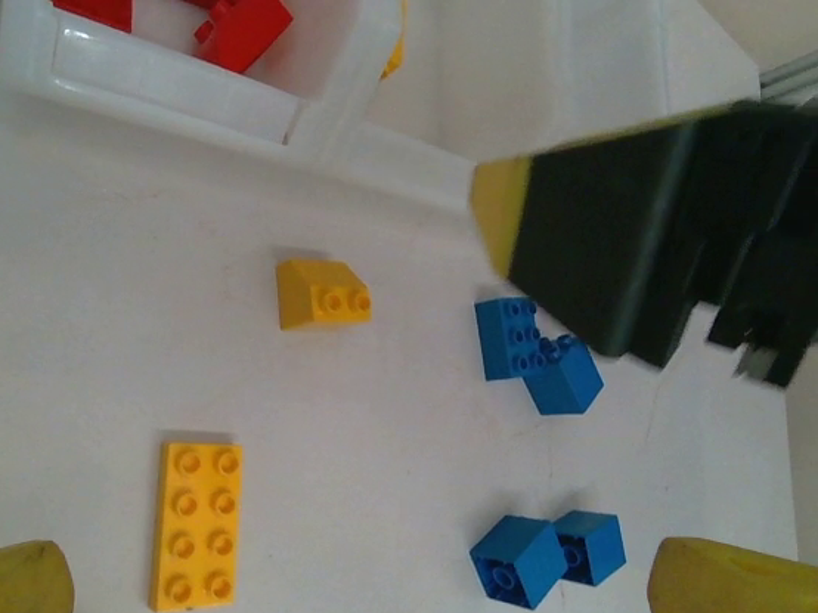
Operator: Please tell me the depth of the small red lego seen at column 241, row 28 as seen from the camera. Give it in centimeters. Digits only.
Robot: 24
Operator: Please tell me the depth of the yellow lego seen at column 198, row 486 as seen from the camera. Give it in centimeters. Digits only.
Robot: 23
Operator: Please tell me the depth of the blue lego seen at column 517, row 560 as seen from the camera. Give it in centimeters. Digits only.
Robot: 30
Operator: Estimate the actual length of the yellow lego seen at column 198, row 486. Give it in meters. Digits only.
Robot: 0.06
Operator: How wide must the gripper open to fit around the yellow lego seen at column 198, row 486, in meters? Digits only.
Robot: 0.03
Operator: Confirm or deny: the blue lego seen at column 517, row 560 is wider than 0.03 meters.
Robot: Yes
